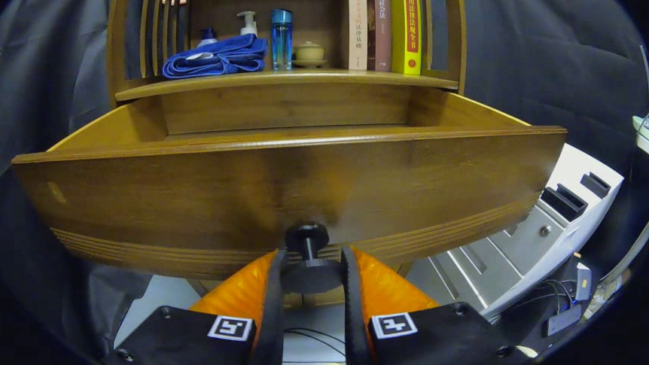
distance from camera to the folded blue cloth at (216,59) - 339 millimetres.
the blue bottle at (281,38) z distance from camera - 498 millimetres.
true distance the wooden cabinet at (284,80) to the folded blue cloth at (216,59) - 164 millimetres.
the small lidded pot at (310,52) compared to the wooden drawer at (289,186), nearer - The wooden drawer.
farther target (the wooden cabinet at (284,80), the white pump bottle at (249,21)) - The white pump bottle.
relative depth point (493,193) wrt point (214,178) - 62 millimetres.
point (260,109) depth from viewpoint - 418 millimetres.
camera-nearest of point (135,308) and point (281,190) - Point (281,190).
